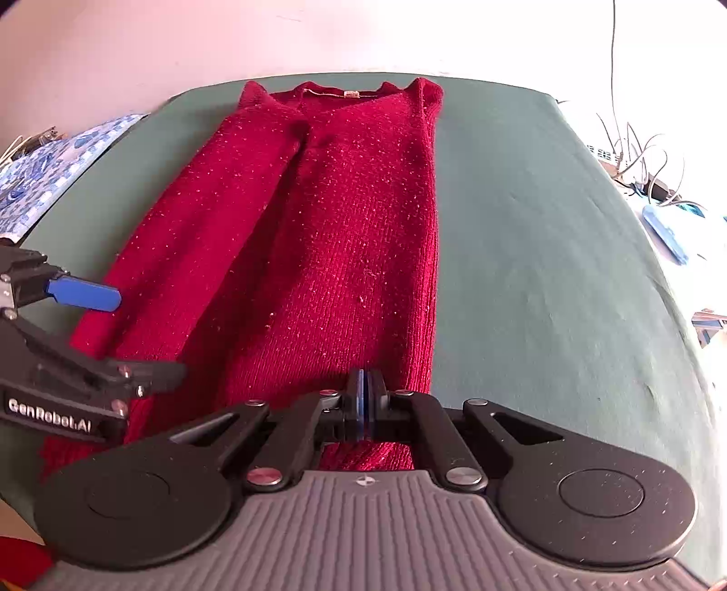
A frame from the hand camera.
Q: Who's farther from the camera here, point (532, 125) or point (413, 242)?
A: point (532, 125)
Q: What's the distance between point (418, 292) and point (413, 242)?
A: 1.6 inches
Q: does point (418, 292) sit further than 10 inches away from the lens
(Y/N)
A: N
